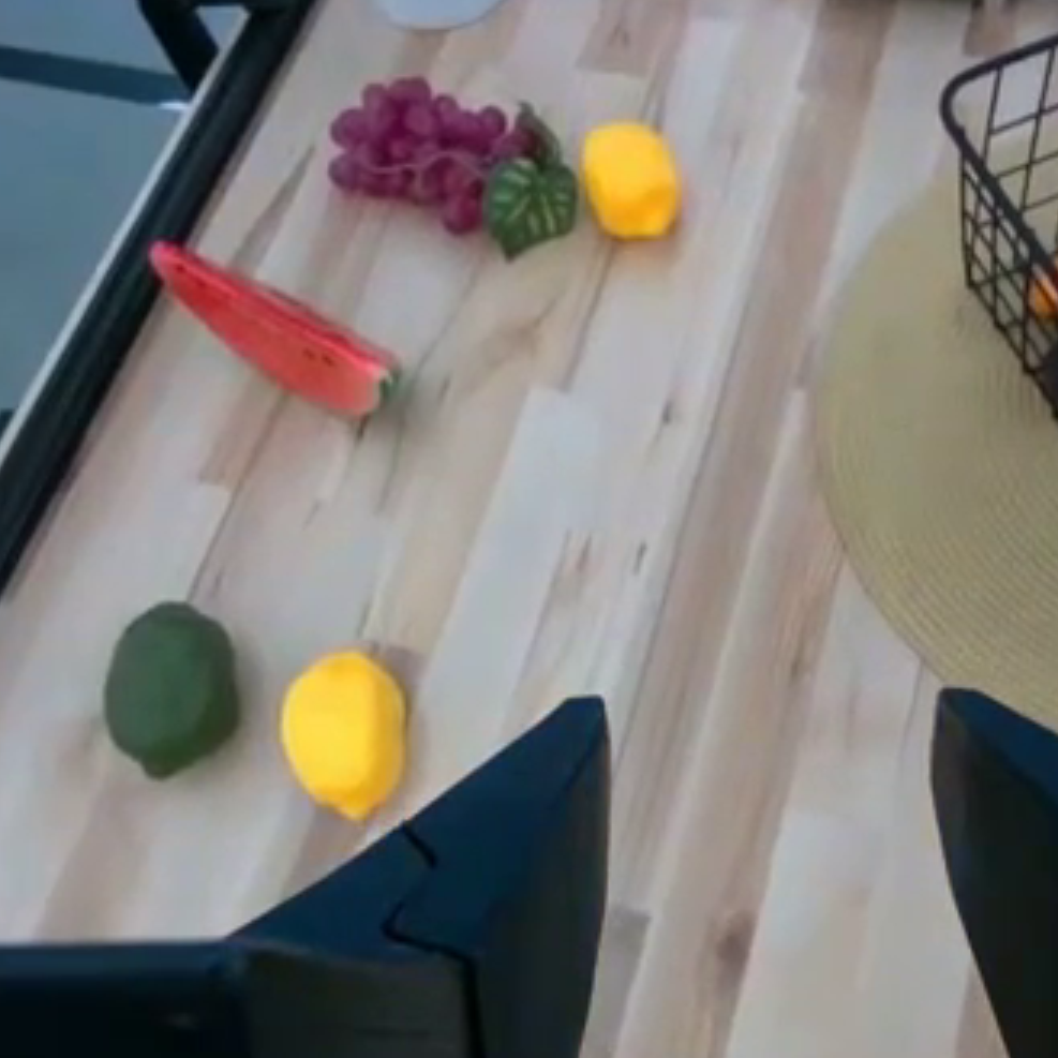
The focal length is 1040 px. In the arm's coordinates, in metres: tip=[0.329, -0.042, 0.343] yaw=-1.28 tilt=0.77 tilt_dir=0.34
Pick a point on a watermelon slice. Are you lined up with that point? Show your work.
Watermelon slice: pixel (316, 358)
Going straight down, the gripper lands at: (745, 952)
Error right in the picture: about -0.194 m
Error up in the picture: about 0.262 m
Picture right, in the arm's axes = (cos(yaw), sin(yaw)) = (cos(-1.28), sin(-1.28)) = (0.287, -0.958)
Picture up, in the arm's axes = (-sin(yaw), cos(yaw)) = (0.958, 0.287)
Move = error right * picture right + error up * picture up = -0.194 * (0.287, -0.958) + 0.262 * (0.958, 0.287) = (0.195, 0.261) m
Target = tip + move = (0.329, -0.042) + (0.195, 0.261) = (0.524, 0.219) m
Distance to move = sqrt(0.195^2 + 0.261^2) = 0.326 m
Lined up (within 0.02 m)? 0.326 >= 0.02, so no
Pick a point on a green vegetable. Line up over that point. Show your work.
Green vegetable: pixel (172, 696)
Going straight down, the gripper lands at: (745, 952)
Error right in the picture: about -0.245 m
Error up in the picture: about 0.103 m
Picture right, in the arm's axes = (cos(yaw), sin(yaw)) = (cos(-1.28), sin(-1.28)) = (0.287, -0.958)
Picture up, in the arm's axes = (-sin(yaw), cos(yaw)) = (0.958, 0.287)
Move = error right * picture right + error up * picture up = -0.245 * (0.287, -0.958) + 0.103 * (0.958, 0.287) = (0.028, 0.264) m
Target = tip + move = (0.329, -0.042) + (0.028, 0.264) = (0.357, 0.222) m
Distance to move = sqrt(0.028^2 + 0.264^2) = 0.265 m
Lined up before moving (within 0.02 m)? 0.265 >= 0.02, so no
